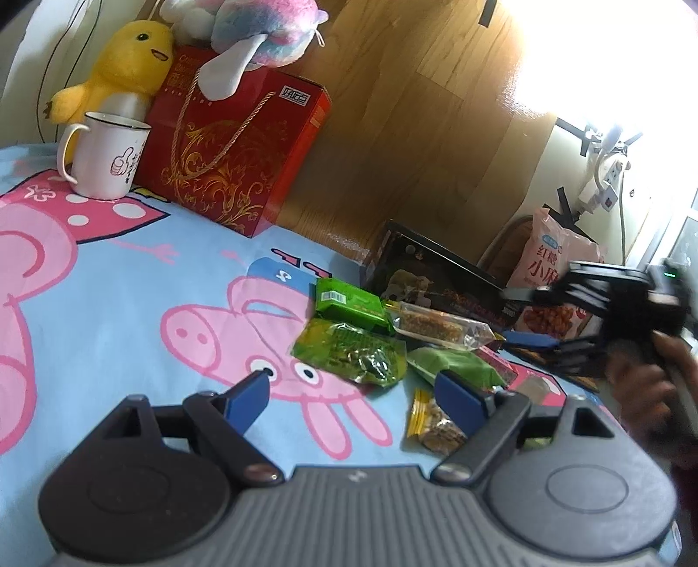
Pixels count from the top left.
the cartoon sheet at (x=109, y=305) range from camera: 160 mm
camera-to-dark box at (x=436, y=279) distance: 353 mm
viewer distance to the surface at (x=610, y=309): 209 mm
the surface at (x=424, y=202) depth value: 501 mm
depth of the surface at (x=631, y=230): 580 mm
